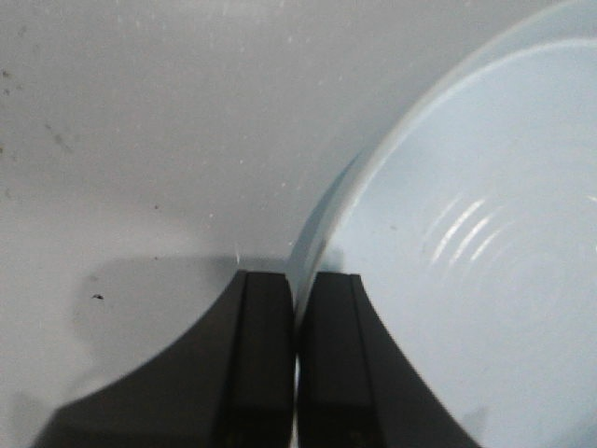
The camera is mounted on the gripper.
Depth reading at the spot at (x=421, y=281)?
(A) 6 in (B) 3 in
A
Tell me the distance between the camera and the spot at (x=119, y=44).
(A) 2 in (B) 5 in
B
Could you tell me how far apart the spot at (x=552, y=255) and the spot at (x=547, y=57) really are?
(A) 1 in (B) 3 in
B
how far is it the spot at (x=511, y=266) to the spot at (x=71, y=51)
(A) 6 in (B) 3 in
A
